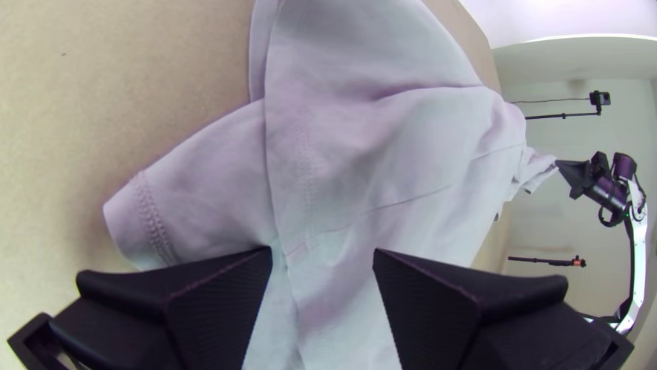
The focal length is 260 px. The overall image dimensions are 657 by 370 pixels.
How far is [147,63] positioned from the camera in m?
0.075

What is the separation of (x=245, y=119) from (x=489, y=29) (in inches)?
32.66

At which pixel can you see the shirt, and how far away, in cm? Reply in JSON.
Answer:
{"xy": [398, 163], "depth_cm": 13.5}

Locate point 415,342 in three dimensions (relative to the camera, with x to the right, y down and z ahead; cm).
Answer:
(2.8, 5.0, 6.7)

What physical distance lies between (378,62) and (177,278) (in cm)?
14.3

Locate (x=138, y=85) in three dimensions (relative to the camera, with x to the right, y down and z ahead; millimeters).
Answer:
(-74, -39, 74)

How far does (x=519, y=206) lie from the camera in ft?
4.841

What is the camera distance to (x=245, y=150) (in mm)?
97

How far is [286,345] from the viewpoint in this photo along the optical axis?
0.375 feet

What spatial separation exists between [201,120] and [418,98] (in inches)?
4.52

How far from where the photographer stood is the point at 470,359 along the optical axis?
40mm

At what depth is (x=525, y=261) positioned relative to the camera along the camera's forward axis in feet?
4.576

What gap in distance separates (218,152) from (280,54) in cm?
5.9

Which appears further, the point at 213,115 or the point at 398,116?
the point at 398,116

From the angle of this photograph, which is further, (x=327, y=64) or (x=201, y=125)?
(x=327, y=64)

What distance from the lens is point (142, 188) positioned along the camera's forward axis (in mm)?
72

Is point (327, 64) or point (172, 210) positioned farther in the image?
point (327, 64)

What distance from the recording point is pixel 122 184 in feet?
0.238
